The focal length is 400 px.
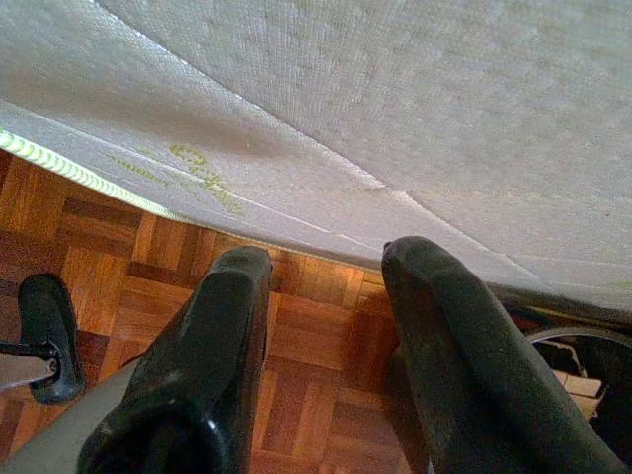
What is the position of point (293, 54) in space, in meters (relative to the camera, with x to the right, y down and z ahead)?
(-0.005, -0.040, 0.089)

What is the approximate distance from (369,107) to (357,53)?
0.77 inches

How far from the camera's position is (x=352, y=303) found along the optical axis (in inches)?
27.97

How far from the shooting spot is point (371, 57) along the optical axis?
86 millimetres

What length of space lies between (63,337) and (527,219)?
0.698m

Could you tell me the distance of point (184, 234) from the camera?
0.670 m

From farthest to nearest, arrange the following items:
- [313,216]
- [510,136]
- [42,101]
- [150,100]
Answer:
[313,216] > [42,101] > [150,100] > [510,136]

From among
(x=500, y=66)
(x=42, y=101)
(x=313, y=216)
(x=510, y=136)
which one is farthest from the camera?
(x=313, y=216)

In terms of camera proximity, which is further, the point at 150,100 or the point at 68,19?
the point at 150,100

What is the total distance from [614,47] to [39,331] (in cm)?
76.5

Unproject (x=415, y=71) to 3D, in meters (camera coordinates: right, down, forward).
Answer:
(0.022, -0.036, 0.087)

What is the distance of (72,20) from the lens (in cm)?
9.6

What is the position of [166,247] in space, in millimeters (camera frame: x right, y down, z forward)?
(-248, 20, 667)

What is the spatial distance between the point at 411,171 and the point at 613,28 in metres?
0.077

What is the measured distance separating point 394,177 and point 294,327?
1.972ft

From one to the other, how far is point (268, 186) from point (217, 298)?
14.5cm

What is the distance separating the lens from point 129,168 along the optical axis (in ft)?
0.841

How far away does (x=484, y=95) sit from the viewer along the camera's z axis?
0.088 metres

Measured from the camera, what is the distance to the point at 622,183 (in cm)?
11.3

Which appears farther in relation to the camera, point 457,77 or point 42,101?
point 42,101

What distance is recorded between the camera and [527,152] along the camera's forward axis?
0.351 ft

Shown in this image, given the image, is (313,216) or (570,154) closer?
(570,154)

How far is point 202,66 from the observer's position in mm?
101
